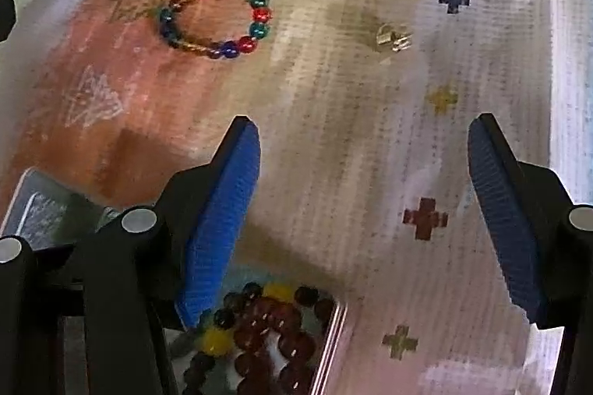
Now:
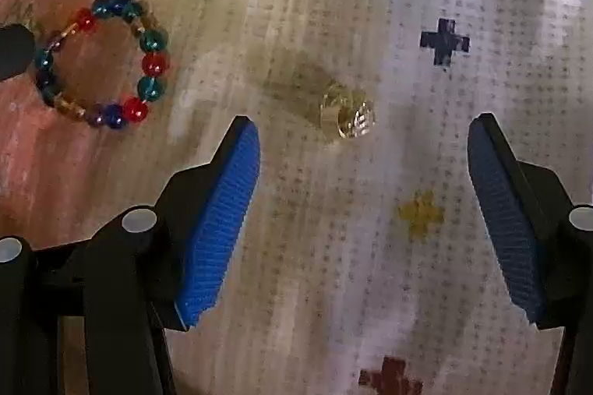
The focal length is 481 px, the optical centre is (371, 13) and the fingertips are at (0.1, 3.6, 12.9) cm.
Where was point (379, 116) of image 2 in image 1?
[414, 44]
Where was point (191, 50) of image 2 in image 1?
[287, 7]
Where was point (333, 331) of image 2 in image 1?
[386, 179]
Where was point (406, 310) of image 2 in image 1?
[434, 162]
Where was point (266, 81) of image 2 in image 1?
[340, 25]
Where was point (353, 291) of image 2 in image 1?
[399, 150]
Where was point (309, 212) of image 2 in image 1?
[370, 102]
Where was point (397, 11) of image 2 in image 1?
out of view
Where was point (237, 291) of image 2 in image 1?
[317, 159]
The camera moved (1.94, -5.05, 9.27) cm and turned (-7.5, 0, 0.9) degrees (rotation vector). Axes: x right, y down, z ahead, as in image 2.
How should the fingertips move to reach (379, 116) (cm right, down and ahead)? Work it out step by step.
Match in image 1: (414, 44)
Lens distortion: small
With the camera's turn undone = (414, 44) rotated by (7.5, 0, -0.9) degrees = (414, -20)
Disparity in y = -20 − 116 = -136 px
Pixels from centre = -20 − 13 = -33 px
Depth = (focal length × move down − pixels from centre × move ahead) ÷ disparity = (481 × (-5.05) − (-33) × 9.27) ÷ (-136) = (-2429.05 − (-305.91)) ÷ (-136) = -2123.14 ÷ (-136) = 15.6 cm
Right of the camera = (x − centre x) × depth ÷ focal length = (379 − 371) × 15.6 ÷ 481 = 0.3 cm
Down from the camera = (y − centre y) × depth ÷ focal length = (116 − 13) × 15.6 ÷ 481 = 3.3 cm
From the fingertips = (right, down, depth) − fingertips = (0.3, 3.3, 15.6) − (0.1, 3.6, 12.9) = (0.2, -0.3, 2.7) cm
Would the fingertips close on that exact spot? no
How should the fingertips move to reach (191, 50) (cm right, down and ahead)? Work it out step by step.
Match in image 1: (287, 7)
Lens distortion: small
With the camera's turn undone = (287, 7) rotated by (7.5, 0, -0.9) degrees = (286, -55)
Disparity in y = -55 − 50 = -105 px
Pixels from centre = -55 − 13 = -68 px
Depth = (focal length × move down − pixels from centre × move ahead) ÷ disparity = (481 × (-5.05) − (-68) × 9.27) ÷ (-105) = (-2429.05 − (-630.36)) ÷ (-105) = -1798.69 ÷ (-105) = 17.1 cm
Right of the camera ≈ -6.8 cm
Down from the camera ≈ 1.4 cm
From the fingertips = (right, down, depth) − fingertips = (-6.8, 1.4, 17.1) − (0.1, 3.6, 12.9) = (-6.9, -2.2, 4.2) cm
Would the fingertips close on that exact spot? no
